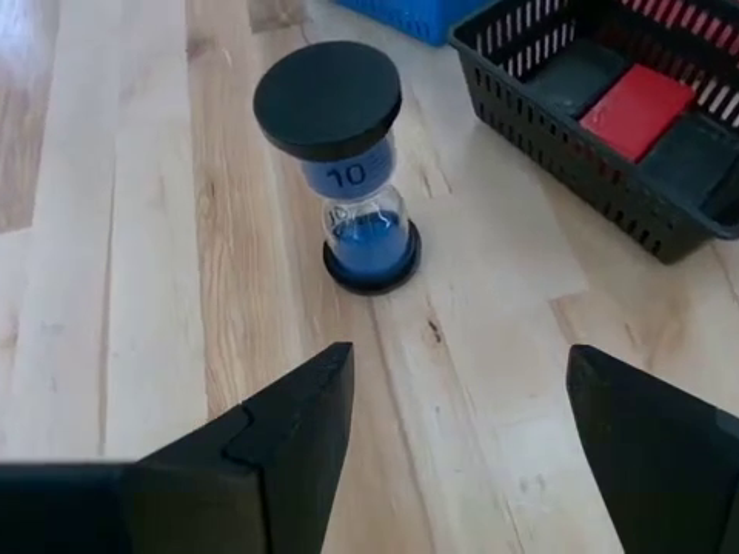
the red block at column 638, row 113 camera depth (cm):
24
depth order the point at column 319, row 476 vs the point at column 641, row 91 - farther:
point at column 641, row 91
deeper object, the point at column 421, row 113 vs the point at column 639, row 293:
point at column 421, row 113
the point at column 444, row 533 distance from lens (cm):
18
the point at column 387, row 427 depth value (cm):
20
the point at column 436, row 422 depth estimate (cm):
20
